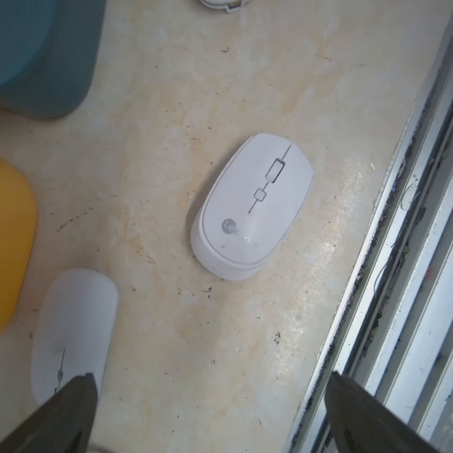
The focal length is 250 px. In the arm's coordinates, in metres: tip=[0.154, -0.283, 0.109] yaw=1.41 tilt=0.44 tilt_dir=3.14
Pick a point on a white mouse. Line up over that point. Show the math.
White mouse: pixel (256, 197)
Going straight down, the gripper lands at: (212, 303)
Offset right in the picture ≈ 0.030 m
Offset up in the picture ≈ 0.073 m
Picture right, in the arm's axes = (cos(yaw), sin(yaw)) = (cos(1.41), sin(1.41)) = (0.160, 0.987)
Picture up, in the arm's axes = (-sin(yaw), cos(yaw)) = (-0.987, 0.160)
Move = offset right * picture right + offset up * picture up = 0.030 * (0.160, 0.987) + 0.073 * (-0.987, 0.160) = (-0.067, 0.041) m
Goal = tip + move = (0.154, -0.283) + (-0.067, 0.041) = (0.087, -0.242) m
Distance to move = sqrt((-0.067)^2 + 0.041^2) = 0.079 m
Lined up before moving (within 0.02 m)? 0.079 >= 0.02, so no
